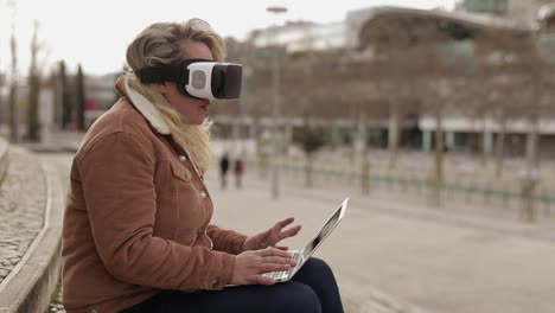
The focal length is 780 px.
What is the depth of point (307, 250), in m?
2.645
